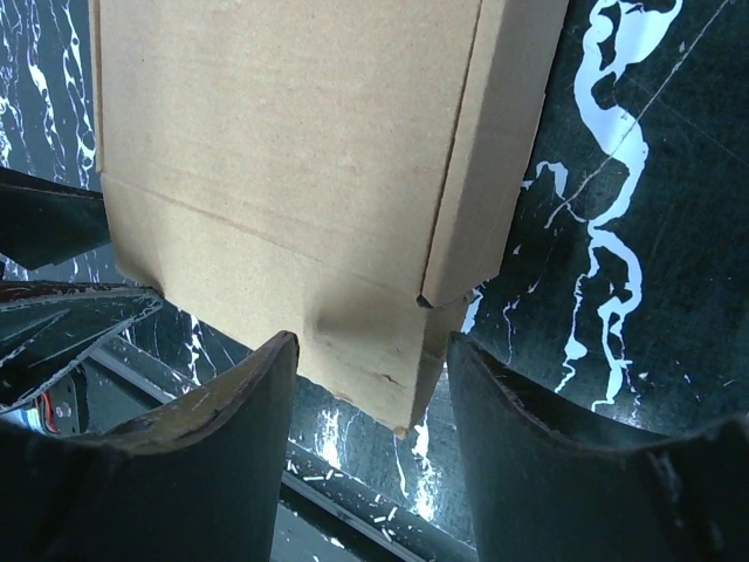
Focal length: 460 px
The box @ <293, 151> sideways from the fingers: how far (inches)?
left 1.0
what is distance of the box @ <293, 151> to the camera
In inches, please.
5.6
